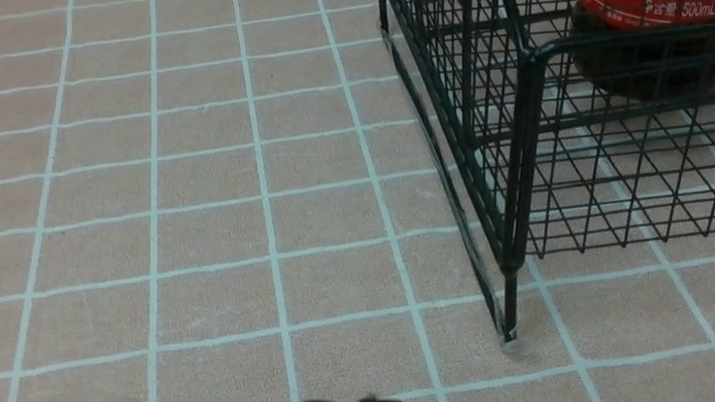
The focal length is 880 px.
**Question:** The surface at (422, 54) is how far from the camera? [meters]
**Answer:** around 0.40 meters

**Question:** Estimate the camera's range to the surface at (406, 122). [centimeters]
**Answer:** around 41 centimeters

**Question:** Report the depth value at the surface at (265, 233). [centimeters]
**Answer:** around 36 centimeters

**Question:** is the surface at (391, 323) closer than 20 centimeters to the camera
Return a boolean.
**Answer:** false

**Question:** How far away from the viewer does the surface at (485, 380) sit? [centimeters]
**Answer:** around 30 centimeters

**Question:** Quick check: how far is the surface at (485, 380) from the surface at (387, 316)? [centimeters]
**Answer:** around 4 centimeters

